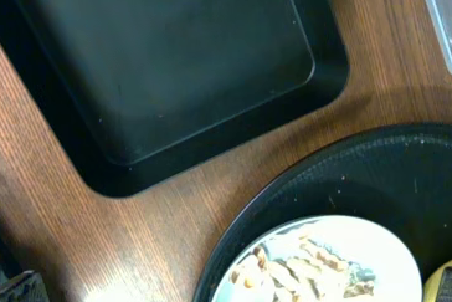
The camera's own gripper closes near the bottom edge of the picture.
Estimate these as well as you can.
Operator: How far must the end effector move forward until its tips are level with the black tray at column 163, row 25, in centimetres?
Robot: 21.4cm.
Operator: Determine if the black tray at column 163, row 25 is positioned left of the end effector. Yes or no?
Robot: Yes.
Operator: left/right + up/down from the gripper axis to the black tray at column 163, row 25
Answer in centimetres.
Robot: 5.6cm to the left and 2.7cm up.
